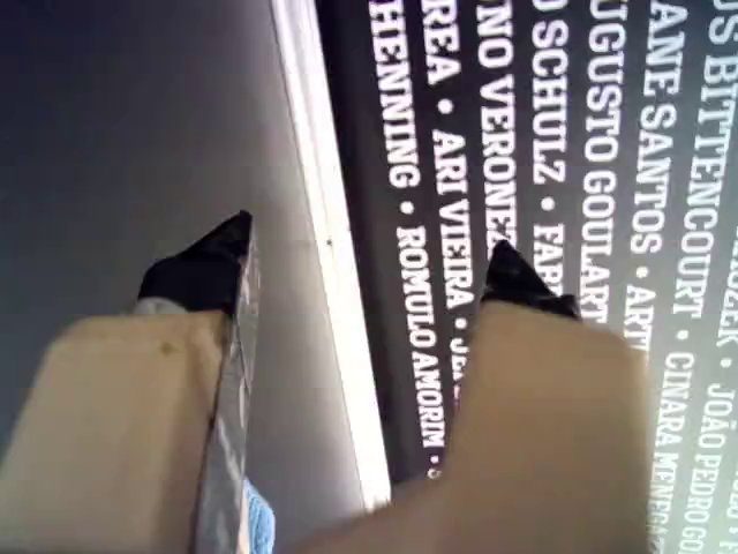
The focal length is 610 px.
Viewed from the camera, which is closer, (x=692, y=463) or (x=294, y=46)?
(x=294, y=46)

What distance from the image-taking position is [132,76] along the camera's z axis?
334 mm

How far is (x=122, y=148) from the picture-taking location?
330mm

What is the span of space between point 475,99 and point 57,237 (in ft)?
1.12

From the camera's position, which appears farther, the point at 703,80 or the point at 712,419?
the point at 712,419

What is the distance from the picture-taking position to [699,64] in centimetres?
45.4

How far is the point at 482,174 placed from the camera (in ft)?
1.75

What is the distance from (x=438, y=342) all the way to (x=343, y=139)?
9.97 inches

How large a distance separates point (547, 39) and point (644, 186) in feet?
0.51

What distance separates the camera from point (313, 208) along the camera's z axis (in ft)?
1.68

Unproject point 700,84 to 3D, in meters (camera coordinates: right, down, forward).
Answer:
(0.274, -0.154, 0.462)

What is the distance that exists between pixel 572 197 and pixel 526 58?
0.13 metres

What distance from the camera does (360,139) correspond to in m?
0.53

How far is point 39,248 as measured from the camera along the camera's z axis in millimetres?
286

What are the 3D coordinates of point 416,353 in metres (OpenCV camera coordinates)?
(0.082, 0.074, 0.675)

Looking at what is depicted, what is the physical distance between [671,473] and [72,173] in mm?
702

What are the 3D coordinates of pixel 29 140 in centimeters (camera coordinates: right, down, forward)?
(-14.5, -6.8, 28.0)

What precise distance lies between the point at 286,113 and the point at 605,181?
27.7cm

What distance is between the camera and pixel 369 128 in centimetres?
51.9

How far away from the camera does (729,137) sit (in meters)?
0.48
